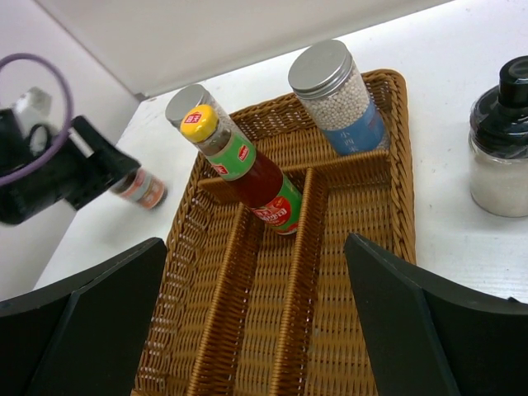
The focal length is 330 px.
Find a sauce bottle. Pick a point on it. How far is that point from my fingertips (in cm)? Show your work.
Where the fingertips would meet: at (254, 242), depth ≈ 14.9 cm
Sauce bottle: at (261, 186), depth ≈ 31.0 cm
Ahead = object depth - fingertip depth = 31.0 - 14.9 = 16.1 cm
Right of the fingertips ≈ 0.1 cm
Down from the fingertips ≈ -3.3 cm
Total distance = √(ahead² + right² + down²) = √(16.1² + 0.1² + (-3.3)²) = 16.4 cm
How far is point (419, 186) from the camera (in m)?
0.349
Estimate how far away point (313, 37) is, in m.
0.622
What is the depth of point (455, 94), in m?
0.386
